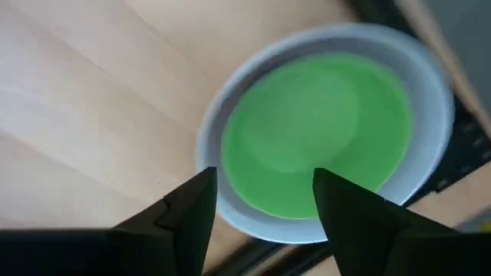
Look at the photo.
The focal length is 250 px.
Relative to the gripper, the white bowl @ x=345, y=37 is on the right.
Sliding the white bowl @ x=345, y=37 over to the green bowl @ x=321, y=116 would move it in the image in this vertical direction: down.
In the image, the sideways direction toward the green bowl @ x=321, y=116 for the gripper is right.
